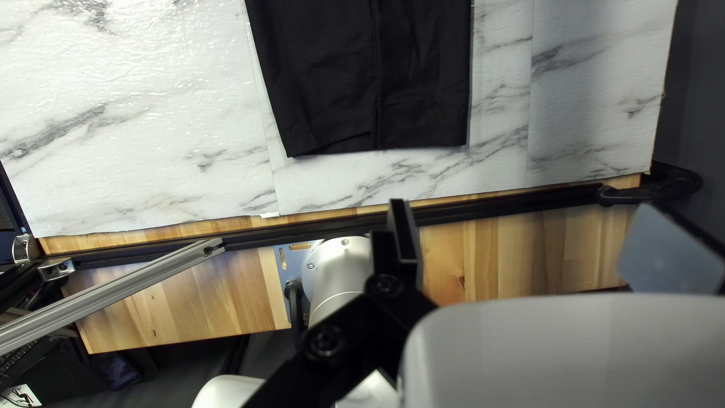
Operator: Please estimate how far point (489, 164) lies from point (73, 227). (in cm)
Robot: 51.8 centimetres
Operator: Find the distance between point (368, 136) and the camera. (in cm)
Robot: 45.8 centimetres
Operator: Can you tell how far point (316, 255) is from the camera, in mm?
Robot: 513 millimetres
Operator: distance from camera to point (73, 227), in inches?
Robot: 19.4 inches
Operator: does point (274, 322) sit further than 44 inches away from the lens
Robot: nope
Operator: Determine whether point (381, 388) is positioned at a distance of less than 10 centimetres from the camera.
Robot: nope
